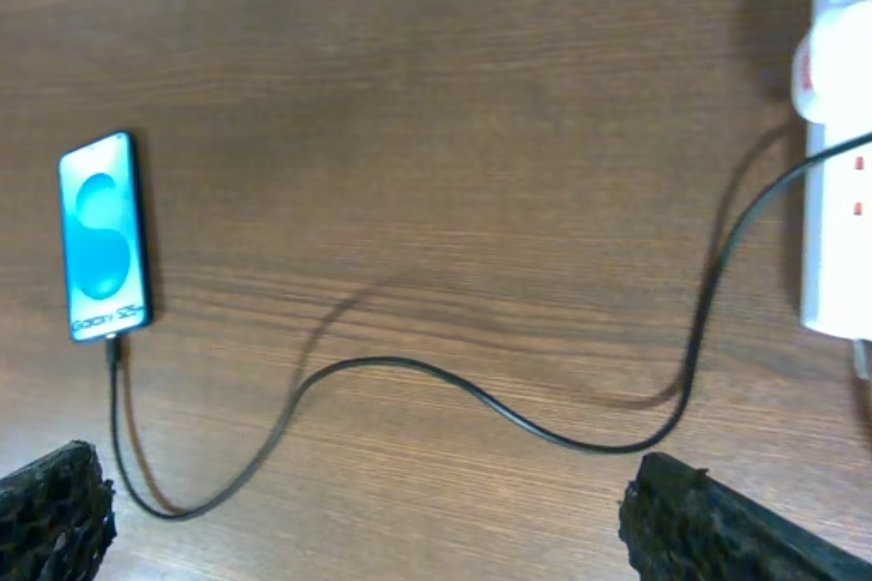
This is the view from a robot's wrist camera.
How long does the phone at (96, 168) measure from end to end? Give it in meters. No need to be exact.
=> 0.16 m.
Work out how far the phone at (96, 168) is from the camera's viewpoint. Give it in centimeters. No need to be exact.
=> 44 cm.
